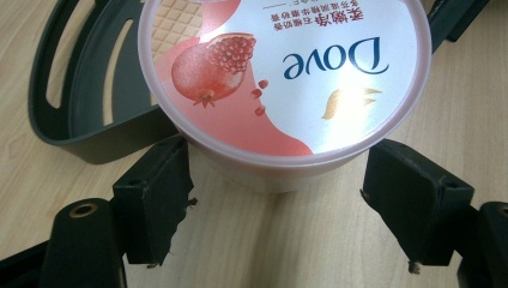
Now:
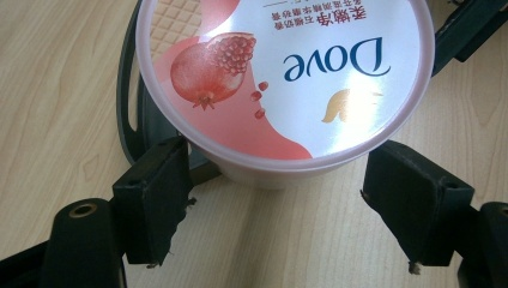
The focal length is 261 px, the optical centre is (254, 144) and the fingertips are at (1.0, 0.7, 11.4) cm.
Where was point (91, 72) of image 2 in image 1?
[30, 58]
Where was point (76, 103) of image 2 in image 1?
[11, 87]
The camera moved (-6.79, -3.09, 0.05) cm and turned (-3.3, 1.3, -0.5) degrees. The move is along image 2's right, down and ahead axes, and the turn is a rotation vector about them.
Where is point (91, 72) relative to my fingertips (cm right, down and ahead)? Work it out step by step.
In image 1: (30, 58)
Lens distortion: small
Corrected for the turn = (30, 58) rotated by (3.3, -1.3, 0.5) degrees = (15, 37)
Shift in x = 15 - 91 = -76 px
Pixels from centre = 15 - 254 = -239 px
Depth = (focal length * move right - pixels from centre * move ahead) / shift = (261 * (-6.79) - (-239) * 0.05) / (-76) = (-1772.19 - (-11.95)) / (-76) = -1760.24 / (-76) = 23.2 cm
Right of the camera = (x - centre x) * depth / focal length = (91 - 254) * 23.2 / 261 = -14.5 cm
Down from the camera = (y - centre y) * depth / focal length = (72 - 144) * 23.2 / 261 = -6.4 cm
From the fingertips = (right, down, depth) - fingertips = (-14.5, -6.4, 23.2) - (1.0, 0.7, 11.4) = (-15.5, -7.1, 11.8) cm
Would the fingertips close on that exact spot? no
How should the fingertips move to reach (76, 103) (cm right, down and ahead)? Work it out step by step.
In image 1: (11, 87)
Lens distortion: small
Corrected for the turn = (11, 87) rotated by (3.3, -1.3, 0.5) degrees = (-3, 67)
Shift in x = -3 - 76 = -79 px
Pixels from centre = -3 - 254 = -257 px
Depth = (focal length * move right - pixels from centre * move ahead) / shift = (261 * (-6.79) - (-257) * 0.05) / (-79) = (-1772.19 - (-12.85)) / (-79) = -1759.34 / (-79) = 22.3 cm
Right of the camera ~ -15.4 cm
Down from the camera ~ -3.5 cm
From the fingertips = (right, down, depth) - fingertips = (-15.4, -3.5, 22.3) - (1.0, 0.7, 11.4) = (-16.4, -4.2, 10.9) cm
Would the fingertips close on that exact spot? no
